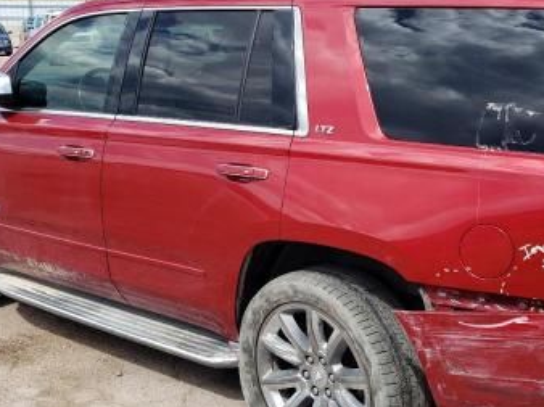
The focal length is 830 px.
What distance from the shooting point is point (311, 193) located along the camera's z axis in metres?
3.15

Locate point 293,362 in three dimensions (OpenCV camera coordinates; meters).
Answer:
(0.09, 0.65, 3.39)

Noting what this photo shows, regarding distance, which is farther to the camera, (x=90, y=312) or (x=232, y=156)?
(x=90, y=312)

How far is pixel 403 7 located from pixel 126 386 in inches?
92.5

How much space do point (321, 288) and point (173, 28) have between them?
147 centimetres

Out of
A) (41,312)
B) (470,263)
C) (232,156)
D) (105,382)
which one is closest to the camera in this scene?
(470,263)

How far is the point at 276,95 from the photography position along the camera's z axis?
3388mm

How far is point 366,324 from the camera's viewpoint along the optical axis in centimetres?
309

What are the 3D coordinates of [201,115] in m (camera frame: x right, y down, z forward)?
(-0.30, -0.39, 3.65)

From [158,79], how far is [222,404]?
5.14 feet

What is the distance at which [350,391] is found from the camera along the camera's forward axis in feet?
10.7

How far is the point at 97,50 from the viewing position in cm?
423

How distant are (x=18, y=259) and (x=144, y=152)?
134cm

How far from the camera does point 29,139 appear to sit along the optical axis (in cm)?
437

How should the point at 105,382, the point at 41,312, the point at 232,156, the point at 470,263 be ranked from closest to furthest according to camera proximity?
the point at 470,263 → the point at 232,156 → the point at 105,382 → the point at 41,312

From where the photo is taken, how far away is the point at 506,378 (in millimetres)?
2712

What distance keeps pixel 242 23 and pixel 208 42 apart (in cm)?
20

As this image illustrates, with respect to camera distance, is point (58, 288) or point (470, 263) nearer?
point (470, 263)

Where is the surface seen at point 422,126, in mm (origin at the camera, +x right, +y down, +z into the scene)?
(538, -276, 2943)

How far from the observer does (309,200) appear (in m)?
3.16

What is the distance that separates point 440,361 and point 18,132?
2671 mm

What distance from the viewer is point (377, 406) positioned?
3.09 meters

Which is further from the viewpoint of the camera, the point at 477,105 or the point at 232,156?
the point at 232,156
